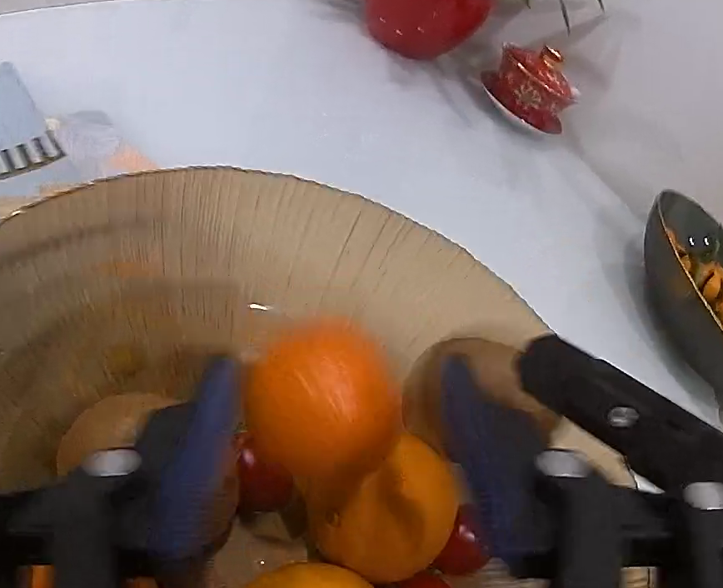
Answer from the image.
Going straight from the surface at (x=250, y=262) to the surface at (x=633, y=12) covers 56.3 centimeters.
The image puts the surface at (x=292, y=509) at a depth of 19.5 centimeters.
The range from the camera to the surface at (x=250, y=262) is 20.2 centimeters.
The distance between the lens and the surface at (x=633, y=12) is 48.5 centimeters.
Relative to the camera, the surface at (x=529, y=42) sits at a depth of 58.5 centimeters.
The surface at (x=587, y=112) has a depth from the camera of 57.9 centimeters.
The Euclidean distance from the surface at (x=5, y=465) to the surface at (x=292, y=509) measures 11.2 centimeters.
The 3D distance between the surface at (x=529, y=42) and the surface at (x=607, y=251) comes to 30.0 centimeters.
